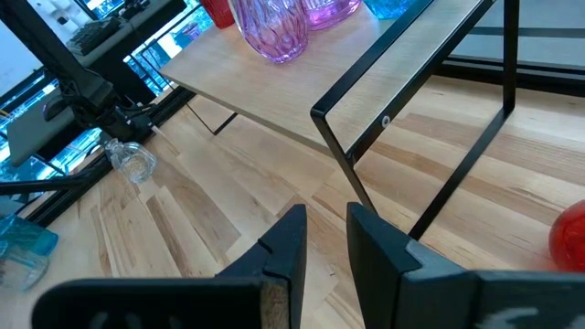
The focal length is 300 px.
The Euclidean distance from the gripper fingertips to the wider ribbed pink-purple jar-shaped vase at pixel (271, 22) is 19.1cm.
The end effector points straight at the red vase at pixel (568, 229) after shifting 16.9cm right and 5.3cm down.
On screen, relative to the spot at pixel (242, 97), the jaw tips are lower.
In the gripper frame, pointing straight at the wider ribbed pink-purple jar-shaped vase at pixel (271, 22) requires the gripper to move up.
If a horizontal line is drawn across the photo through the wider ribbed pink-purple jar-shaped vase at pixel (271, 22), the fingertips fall below it.
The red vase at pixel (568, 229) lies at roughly 19.5cm from the camera.
